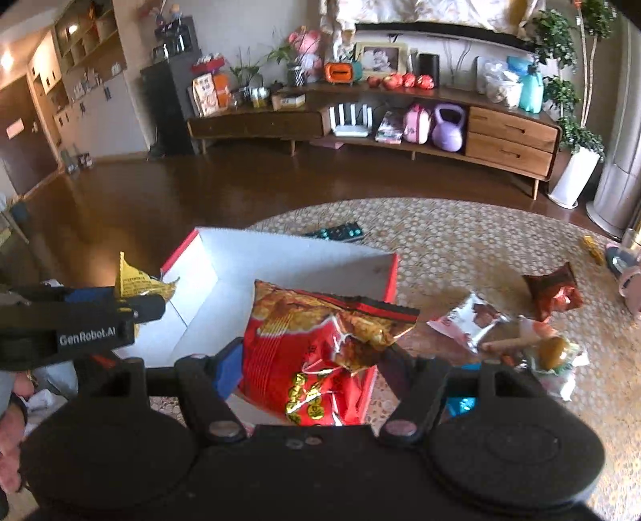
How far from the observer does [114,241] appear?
159.1 cm

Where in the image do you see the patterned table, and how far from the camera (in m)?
[460,249], 0.459 m

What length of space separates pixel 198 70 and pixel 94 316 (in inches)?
97.47

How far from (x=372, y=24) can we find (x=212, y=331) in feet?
6.001

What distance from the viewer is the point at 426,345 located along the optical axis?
34.9 centimetres

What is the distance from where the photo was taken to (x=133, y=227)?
1660 mm

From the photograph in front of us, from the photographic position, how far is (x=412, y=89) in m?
1.349

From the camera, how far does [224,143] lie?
2.325 m

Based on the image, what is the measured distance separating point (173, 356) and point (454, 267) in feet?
1.436

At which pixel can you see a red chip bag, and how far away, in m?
[321,344], 0.125 m

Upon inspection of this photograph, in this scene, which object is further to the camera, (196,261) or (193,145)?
(193,145)

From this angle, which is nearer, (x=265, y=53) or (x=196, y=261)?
(x=196, y=261)

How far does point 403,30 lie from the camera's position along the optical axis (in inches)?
48.30

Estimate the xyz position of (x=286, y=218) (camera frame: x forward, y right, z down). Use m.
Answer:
(0.572, -0.053, -0.106)

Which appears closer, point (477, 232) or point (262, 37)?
point (477, 232)

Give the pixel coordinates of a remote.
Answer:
[336,233]

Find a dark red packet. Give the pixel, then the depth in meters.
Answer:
(553, 292), 0.310 meters

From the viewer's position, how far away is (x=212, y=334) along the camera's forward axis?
397 millimetres

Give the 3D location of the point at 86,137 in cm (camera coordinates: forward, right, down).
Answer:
(274.2, -296.1, -176.7)

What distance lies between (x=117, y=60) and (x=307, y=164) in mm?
2341

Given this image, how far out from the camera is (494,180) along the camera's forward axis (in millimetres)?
1478
